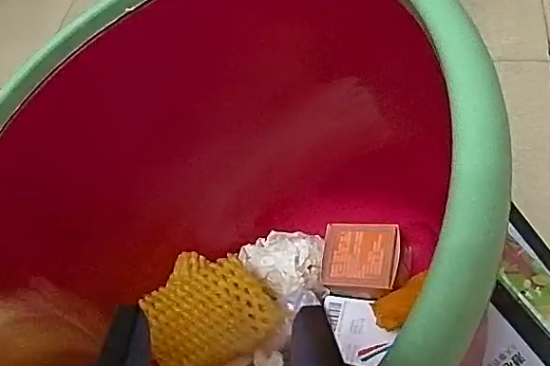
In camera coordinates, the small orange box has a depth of 37.0 centimeters.
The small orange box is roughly 5.2 centimeters across.
